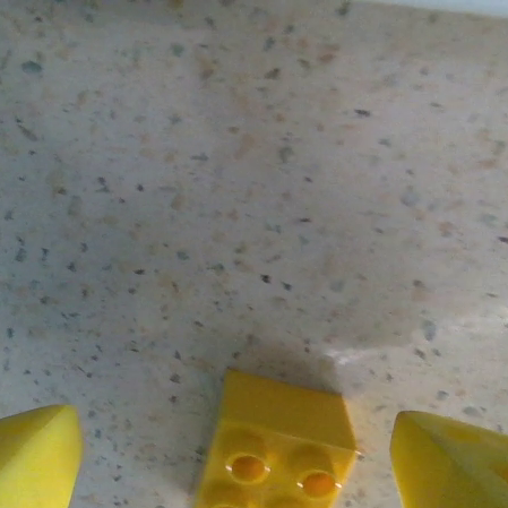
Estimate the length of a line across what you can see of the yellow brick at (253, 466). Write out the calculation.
Real size ≈ 3.0 cm
Endpoints: (208, 454), (339, 490)
Size in pixels = √((339 - 208)² + (490 - 454)²) = 136 px
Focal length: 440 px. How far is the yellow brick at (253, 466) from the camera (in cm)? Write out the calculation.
Distance from the camera = focal length · real size / size in pixels = 440 · 3.0 / 136 = 9.7 cm
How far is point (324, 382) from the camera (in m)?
0.11
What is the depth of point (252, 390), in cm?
10.8
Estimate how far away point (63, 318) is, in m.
0.11
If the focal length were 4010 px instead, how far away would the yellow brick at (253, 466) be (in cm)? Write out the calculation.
Distance from the camera = focal length · real size / size in pixels = 4010 · 3.0 / 136 = 88.5 cm
